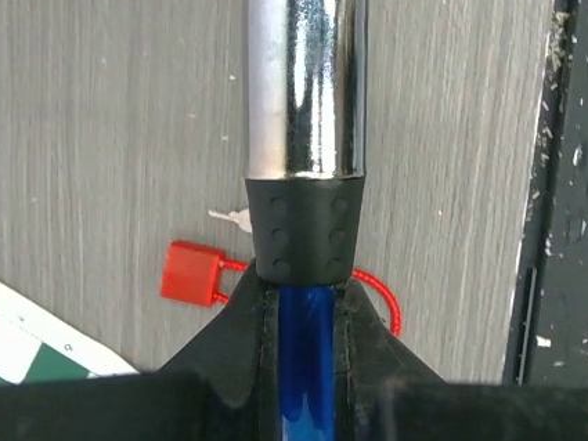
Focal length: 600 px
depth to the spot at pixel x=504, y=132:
32 centimetres
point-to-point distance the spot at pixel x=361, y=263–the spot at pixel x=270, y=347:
25 centimetres
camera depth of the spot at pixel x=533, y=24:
31 centimetres
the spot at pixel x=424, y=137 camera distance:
33 centimetres
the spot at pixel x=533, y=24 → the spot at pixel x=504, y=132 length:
6 centimetres
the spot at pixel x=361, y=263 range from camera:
35 centimetres
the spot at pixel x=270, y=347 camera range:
10 centimetres
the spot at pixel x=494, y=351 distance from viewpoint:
34 centimetres
